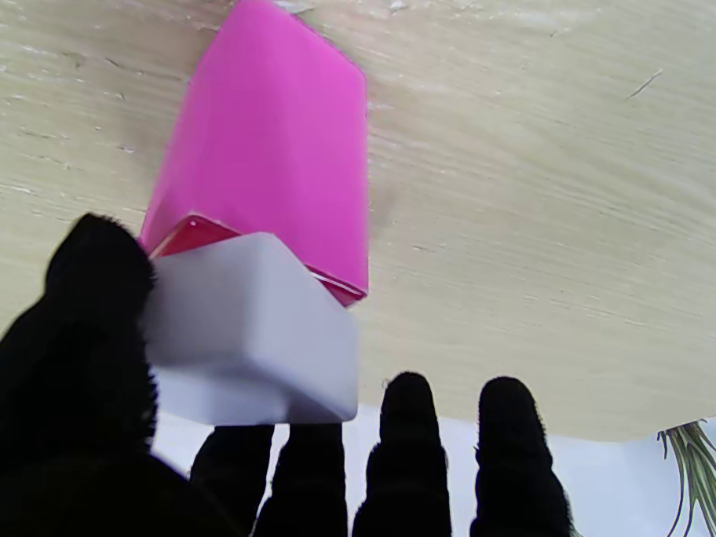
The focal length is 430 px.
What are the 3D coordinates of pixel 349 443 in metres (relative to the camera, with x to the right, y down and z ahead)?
(-0.010, 0.190, 0.461)

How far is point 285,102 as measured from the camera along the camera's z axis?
13.9cm

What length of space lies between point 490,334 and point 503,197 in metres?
0.157

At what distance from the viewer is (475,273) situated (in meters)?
0.300

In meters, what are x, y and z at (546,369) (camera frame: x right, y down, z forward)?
(0.170, 0.092, 0.412)

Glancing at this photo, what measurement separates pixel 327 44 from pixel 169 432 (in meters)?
0.410

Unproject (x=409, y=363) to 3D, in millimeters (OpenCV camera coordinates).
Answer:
(47, 89, 411)

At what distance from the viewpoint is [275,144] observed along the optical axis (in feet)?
0.427

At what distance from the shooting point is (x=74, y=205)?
0.816ft

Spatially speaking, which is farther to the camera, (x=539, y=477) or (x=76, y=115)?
(x=76, y=115)

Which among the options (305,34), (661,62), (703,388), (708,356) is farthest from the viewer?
(703,388)

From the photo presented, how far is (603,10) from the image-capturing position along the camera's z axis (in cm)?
16.6

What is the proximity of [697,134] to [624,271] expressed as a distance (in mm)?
103

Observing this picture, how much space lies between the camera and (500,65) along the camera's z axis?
0.592ft

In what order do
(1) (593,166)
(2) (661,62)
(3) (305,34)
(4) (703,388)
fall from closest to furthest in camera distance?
1. (3) (305,34)
2. (2) (661,62)
3. (1) (593,166)
4. (4) (703,388)

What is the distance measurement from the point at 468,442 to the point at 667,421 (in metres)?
0.210

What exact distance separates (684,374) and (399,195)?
1.101 ft

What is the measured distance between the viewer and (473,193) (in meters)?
0.240

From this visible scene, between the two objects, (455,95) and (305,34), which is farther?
(455,95)

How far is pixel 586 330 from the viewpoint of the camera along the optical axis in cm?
35.1

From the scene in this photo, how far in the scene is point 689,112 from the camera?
0.199 meters

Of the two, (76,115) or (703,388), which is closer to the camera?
(76,115)

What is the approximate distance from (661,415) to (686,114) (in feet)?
1.332
